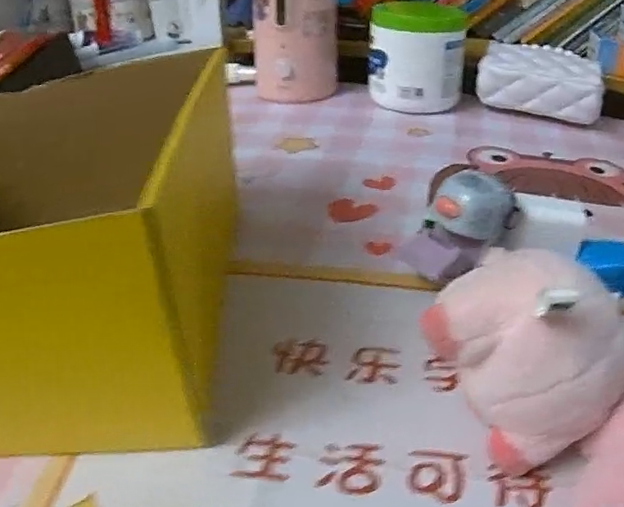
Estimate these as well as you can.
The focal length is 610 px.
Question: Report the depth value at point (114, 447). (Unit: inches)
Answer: Close to 10.1in.

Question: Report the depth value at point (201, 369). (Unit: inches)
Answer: Close to 10.3in.

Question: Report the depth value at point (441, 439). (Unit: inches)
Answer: Close to 10.1in.

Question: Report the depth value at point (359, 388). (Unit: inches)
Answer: Close to 11.2in.

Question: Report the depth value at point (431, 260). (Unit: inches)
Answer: Close to 13.0in.

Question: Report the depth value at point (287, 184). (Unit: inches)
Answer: Close to 18.4in.

